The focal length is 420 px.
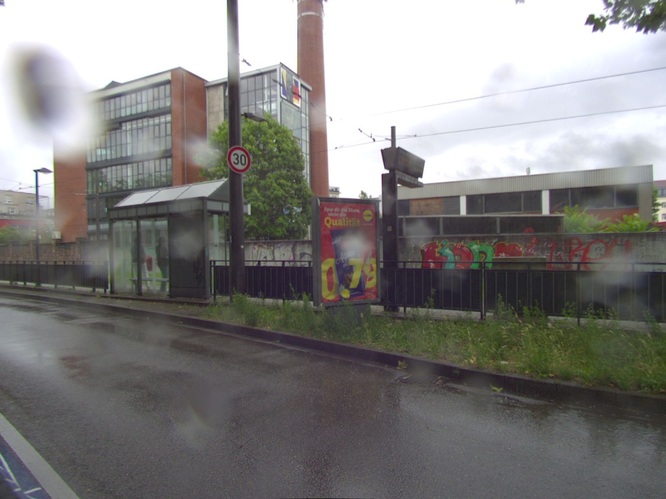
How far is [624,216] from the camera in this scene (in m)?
16.3

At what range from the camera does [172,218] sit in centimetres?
1108

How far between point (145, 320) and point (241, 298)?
9.40 ft

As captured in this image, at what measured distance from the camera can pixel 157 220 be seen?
13923mm

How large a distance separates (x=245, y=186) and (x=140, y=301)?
21.0m

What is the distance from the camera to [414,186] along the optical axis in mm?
9389

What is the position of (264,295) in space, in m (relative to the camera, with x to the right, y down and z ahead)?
(-1.56, 1.03, 9.52)

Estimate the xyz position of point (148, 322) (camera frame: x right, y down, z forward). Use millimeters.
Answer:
(-4326, 1676, 9693)

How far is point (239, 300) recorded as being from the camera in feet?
27.7

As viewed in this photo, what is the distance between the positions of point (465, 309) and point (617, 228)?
41.2ft

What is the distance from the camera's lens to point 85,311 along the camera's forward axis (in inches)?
460

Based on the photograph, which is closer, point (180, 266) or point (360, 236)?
point (360, 236)

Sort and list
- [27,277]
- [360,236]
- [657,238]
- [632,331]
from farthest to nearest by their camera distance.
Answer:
[27,277] → [657,238] → [360,236] → [632,331]

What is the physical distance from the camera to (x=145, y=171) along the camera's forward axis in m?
39.8

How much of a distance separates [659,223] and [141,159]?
39.8 m

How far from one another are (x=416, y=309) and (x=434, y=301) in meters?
0.39

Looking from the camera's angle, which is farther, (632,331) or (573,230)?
(573,230)

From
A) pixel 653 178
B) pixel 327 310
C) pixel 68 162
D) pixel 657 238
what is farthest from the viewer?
pixel 68 162

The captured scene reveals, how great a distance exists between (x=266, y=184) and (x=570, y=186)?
20031mm

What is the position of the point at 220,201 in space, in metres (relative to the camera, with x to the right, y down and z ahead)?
(-2.98, -1.25, 10.96)

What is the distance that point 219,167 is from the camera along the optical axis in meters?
32.5

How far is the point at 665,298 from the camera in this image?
6.05 meters

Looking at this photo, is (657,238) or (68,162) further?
(68,162)
